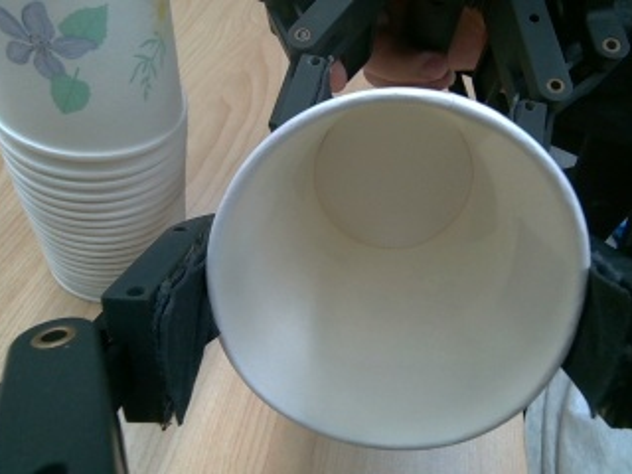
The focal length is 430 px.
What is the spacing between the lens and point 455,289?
113 mm

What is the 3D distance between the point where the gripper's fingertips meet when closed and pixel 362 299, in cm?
1.9

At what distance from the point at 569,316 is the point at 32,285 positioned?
0.805 feet

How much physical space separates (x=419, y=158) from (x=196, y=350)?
85mm

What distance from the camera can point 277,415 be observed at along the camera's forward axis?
213 millimetres

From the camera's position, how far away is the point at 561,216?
77 mm

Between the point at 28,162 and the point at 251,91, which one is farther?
the point at 251,91

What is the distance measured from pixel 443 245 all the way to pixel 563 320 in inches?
2.27

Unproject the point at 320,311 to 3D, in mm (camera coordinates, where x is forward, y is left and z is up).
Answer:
(112, -1, -19)

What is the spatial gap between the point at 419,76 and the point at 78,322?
0.163m

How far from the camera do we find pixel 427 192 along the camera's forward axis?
5.38 inches

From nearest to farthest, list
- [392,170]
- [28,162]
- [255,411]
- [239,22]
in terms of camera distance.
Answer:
[392,170], [28,162], [255,411], [239,22]

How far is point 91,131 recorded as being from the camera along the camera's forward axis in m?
0.149

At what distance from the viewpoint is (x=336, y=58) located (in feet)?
0.477

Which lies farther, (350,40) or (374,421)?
(350,40)

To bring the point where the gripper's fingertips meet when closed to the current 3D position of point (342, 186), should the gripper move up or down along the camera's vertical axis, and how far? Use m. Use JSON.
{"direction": "up", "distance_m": 0.019}

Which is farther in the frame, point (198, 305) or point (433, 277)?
point (433, 277)

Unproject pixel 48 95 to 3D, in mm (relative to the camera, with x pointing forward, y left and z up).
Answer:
(138, 85, 45)

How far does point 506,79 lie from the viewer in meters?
0.133

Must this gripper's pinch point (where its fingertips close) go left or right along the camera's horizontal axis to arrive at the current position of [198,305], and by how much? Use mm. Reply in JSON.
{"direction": "left", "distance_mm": 36}

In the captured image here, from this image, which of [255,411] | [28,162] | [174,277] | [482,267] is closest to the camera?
[174,277]

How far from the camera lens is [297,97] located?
129 millimetres

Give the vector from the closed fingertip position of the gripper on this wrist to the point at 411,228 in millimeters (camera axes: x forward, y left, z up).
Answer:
(34, -20, 5)

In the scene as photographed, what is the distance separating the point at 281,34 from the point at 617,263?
11.9 cm

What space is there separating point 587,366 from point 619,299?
15 millimetres

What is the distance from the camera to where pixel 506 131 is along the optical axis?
0.069 metres

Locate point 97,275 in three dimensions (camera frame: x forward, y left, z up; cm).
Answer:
(21.1, 10.6, -1.9)
